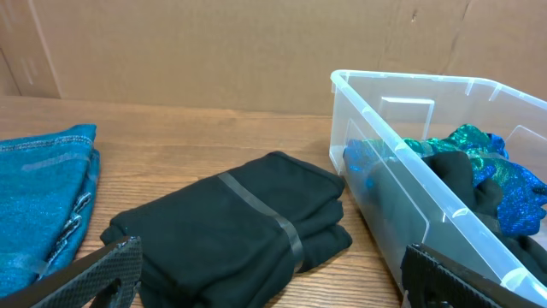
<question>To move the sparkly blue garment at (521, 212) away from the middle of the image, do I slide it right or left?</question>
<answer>right</answer>
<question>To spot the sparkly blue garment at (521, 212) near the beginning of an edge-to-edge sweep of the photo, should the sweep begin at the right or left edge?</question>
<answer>right</answer>
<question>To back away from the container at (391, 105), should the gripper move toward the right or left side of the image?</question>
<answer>left</answer>
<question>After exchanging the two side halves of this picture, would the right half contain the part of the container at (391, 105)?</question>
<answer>no</answer>
